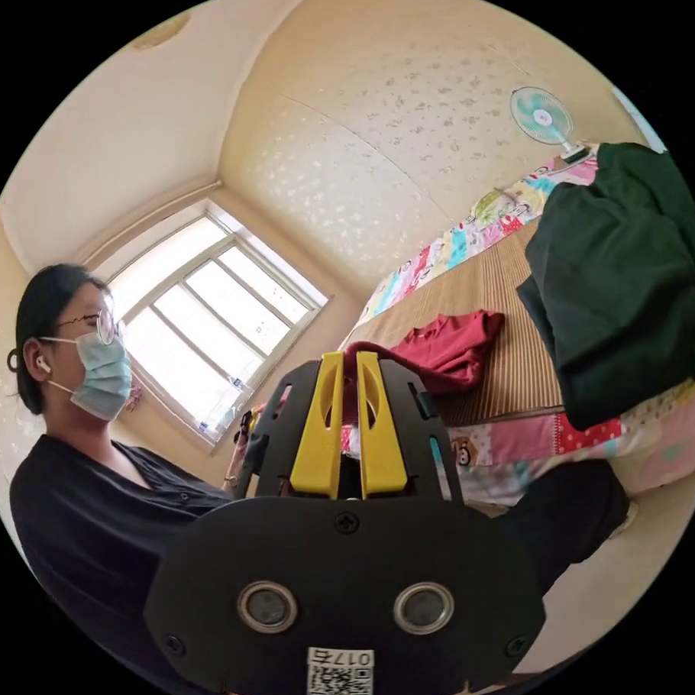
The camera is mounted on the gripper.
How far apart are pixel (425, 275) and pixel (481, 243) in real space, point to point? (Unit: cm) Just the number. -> 40
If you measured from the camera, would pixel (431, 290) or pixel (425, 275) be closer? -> pixel (431, 290)
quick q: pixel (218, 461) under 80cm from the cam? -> no
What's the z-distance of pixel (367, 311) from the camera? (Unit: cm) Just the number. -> 176
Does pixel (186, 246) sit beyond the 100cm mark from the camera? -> yes
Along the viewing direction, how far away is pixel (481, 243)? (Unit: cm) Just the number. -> 92
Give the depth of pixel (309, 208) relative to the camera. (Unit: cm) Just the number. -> 190
